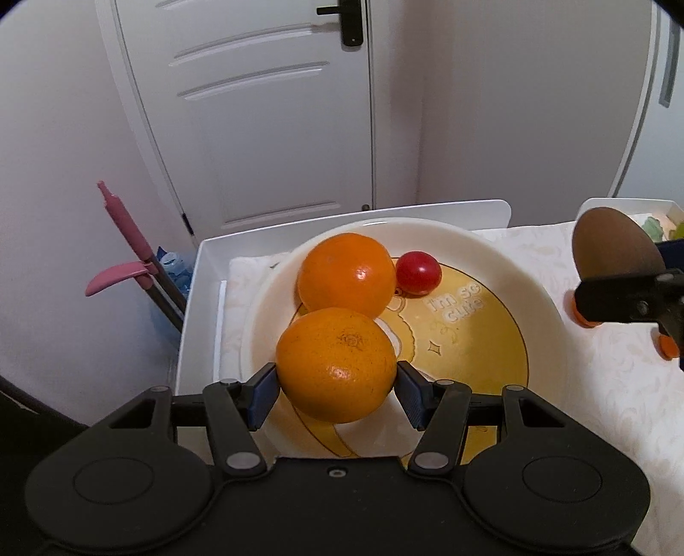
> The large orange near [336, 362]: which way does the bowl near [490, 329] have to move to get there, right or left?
left
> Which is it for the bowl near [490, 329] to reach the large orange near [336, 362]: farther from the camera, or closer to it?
closer
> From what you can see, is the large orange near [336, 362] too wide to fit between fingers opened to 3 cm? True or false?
true
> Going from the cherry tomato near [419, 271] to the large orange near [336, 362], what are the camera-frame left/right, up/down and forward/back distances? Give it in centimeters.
left 5.6, then down 4.3, then back 8.5
